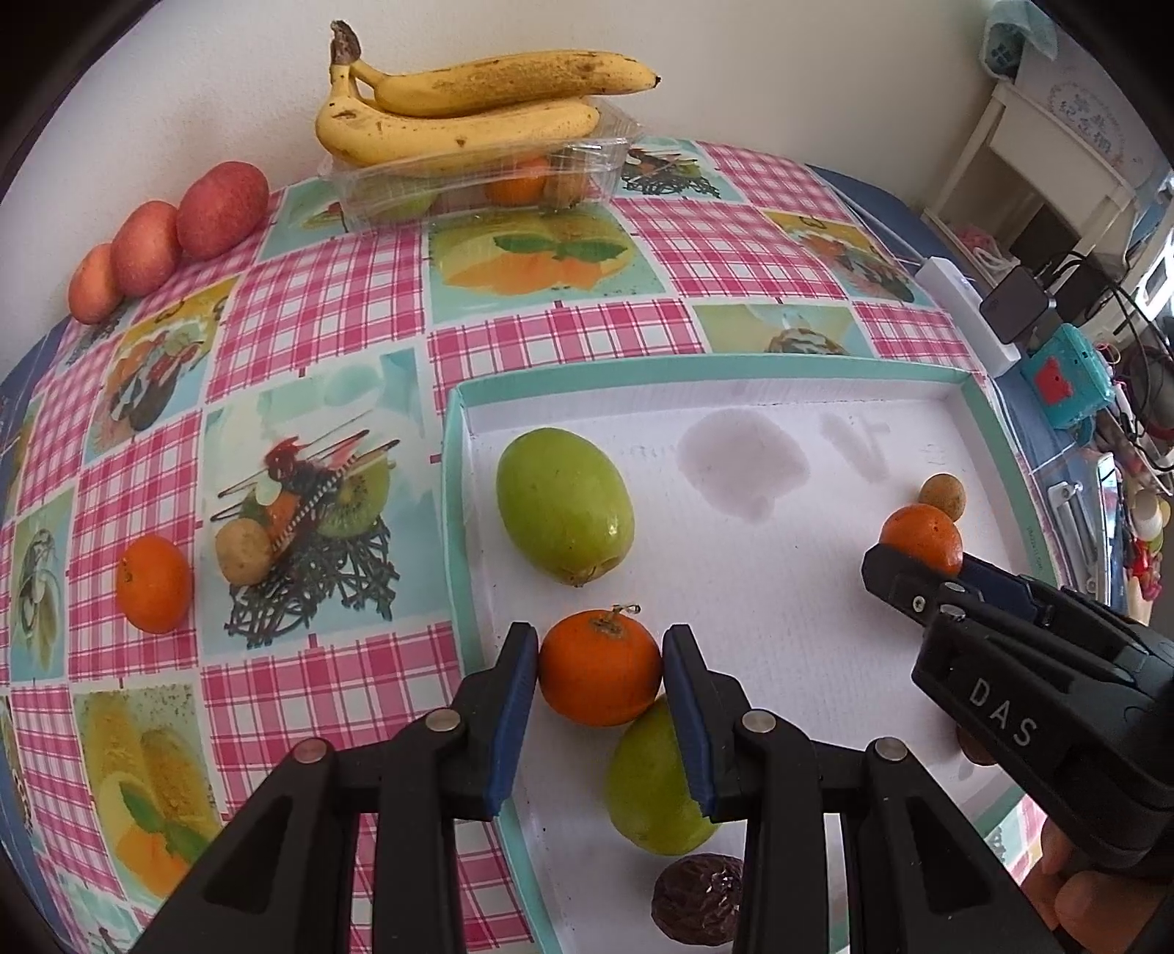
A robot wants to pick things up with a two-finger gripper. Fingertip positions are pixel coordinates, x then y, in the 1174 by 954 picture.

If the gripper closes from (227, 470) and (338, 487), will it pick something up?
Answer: No

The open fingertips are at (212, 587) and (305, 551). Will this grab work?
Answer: Yes

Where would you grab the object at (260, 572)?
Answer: [[209, 554], [305, 567]]

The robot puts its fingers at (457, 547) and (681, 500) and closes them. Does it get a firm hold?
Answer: No

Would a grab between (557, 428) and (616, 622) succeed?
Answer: Yes

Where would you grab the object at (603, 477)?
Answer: [[503, 437], [627, 613]]

